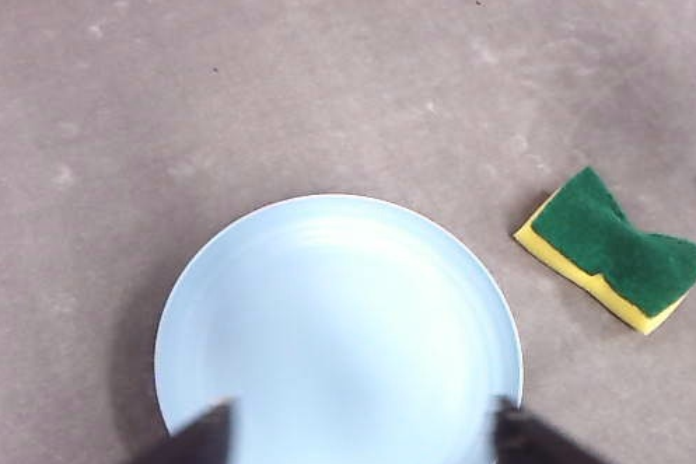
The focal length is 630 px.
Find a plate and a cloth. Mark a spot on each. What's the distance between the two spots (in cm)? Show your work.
Plate: at (339, 366), depth ≈ 36.5 cm
Cloth: at (615, 248), depth ≈ 39.4 cm
Difference in the image plane ≈ 18.3 cm
Depth difference = 39.4 - 36.5 = 2.9 cm
Total distance = √(difference in the image plane² + depth difference²) = √(18.3² + 2.9²) = 18.5 cm
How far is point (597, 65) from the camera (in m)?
0.514
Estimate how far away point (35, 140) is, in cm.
41.0
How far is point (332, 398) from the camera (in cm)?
35.7
